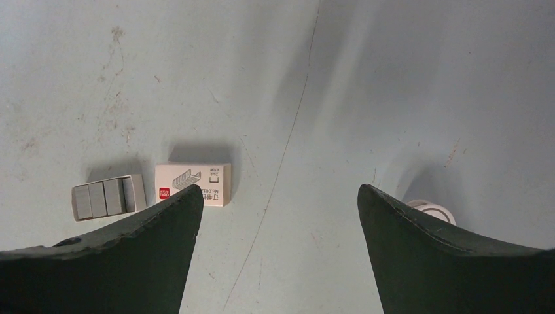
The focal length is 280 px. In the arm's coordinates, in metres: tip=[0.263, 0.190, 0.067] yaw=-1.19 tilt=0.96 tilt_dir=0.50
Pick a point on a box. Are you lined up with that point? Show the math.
Box: at (176, 176)
Where the gripper would land if it went straight down: (293, 186)
Gap right in the picture ≈ -0.084 m
Gap up in the picture ≈ 0.009 m
Picture right, in the arm's axes = (cos(yaw), sin(yaw)) = (cos(-1.19), sin(-1.19)) = (0.372, -0.928)
Picture up, in the arm's axes = (-sin(yaw), cos(yaw)) = (0.928, 0.372)
Move = gap right × picture right + gap up × picture up = -0.084 × (0.372, -0.928) + 0.009 × (0.928, 0.372) = (-0.023, 0.081) m
Target = tip + move = (0.263, 0.190) + (-0.023, 0.081) = (0.240, 0.271) m
Distance to move = √((-0.023)² + 0.081²) = 0.084 m
Lined up (within 0.02 m)? 0.084 ≥ 0.02, so no
